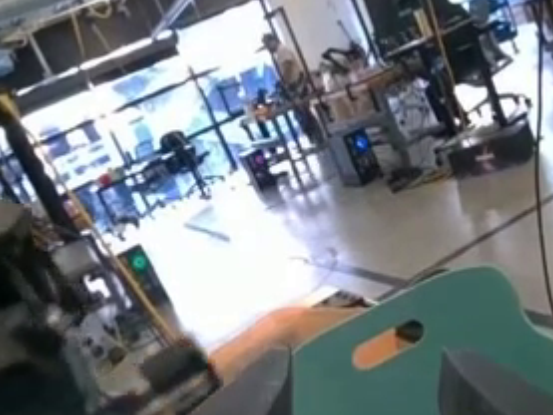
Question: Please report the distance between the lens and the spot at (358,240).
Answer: about 416 cm

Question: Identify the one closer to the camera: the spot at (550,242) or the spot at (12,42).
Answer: the spot at (550,242)

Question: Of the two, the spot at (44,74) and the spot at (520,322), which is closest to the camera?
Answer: the spot at (520,322)

